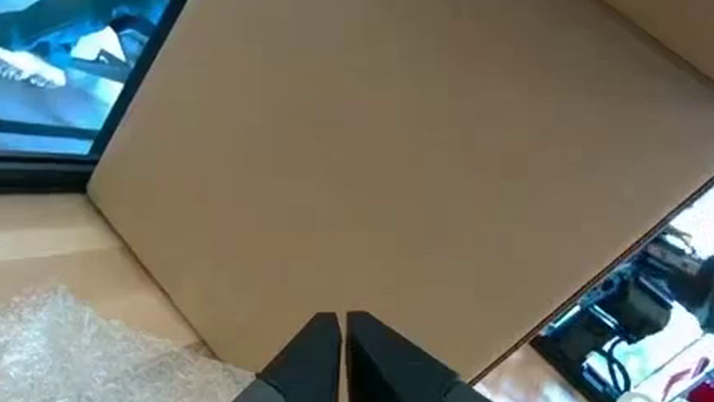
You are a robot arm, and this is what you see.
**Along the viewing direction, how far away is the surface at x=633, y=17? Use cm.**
24.2 cm

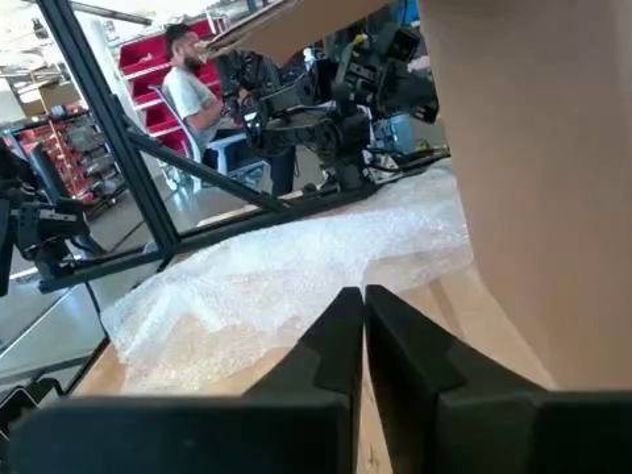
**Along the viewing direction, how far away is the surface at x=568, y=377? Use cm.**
25.2 cm

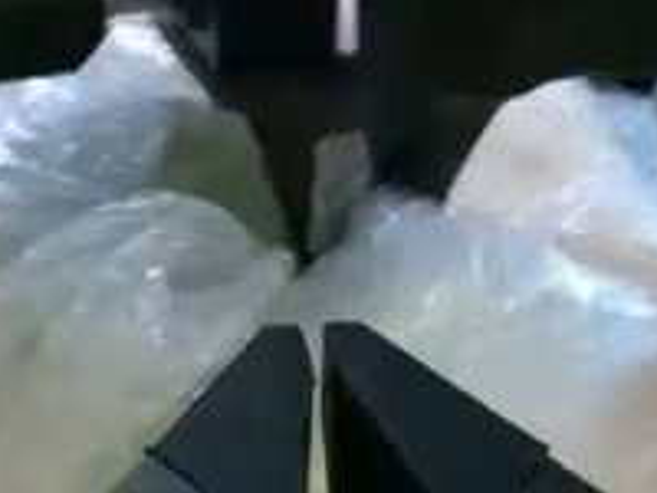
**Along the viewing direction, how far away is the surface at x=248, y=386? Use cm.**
8.9 cm

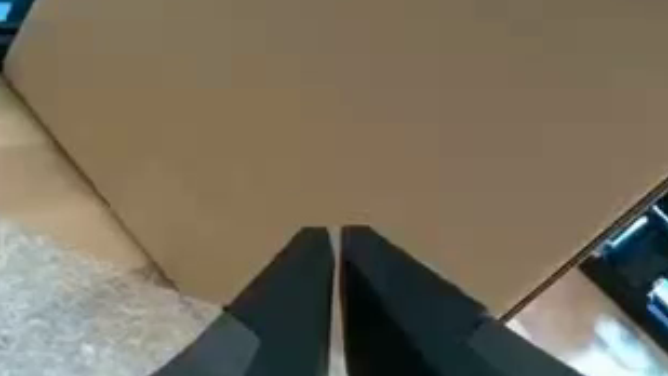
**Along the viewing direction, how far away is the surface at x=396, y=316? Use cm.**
7.7 cm

